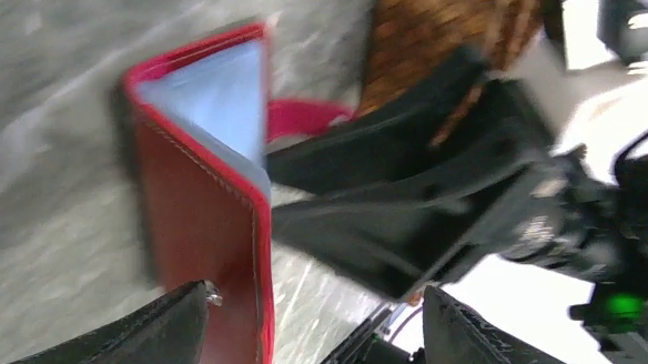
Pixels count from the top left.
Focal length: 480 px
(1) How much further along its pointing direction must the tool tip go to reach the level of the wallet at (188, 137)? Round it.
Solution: 4 centimetres
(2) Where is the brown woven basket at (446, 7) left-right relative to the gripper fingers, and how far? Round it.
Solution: Right by 7 centimetres
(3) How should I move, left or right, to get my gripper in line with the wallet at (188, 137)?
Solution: Left
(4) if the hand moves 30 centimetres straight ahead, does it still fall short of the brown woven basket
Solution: No
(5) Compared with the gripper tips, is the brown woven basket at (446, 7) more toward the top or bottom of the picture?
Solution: Top
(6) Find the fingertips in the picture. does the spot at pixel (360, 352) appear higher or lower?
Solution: Lower
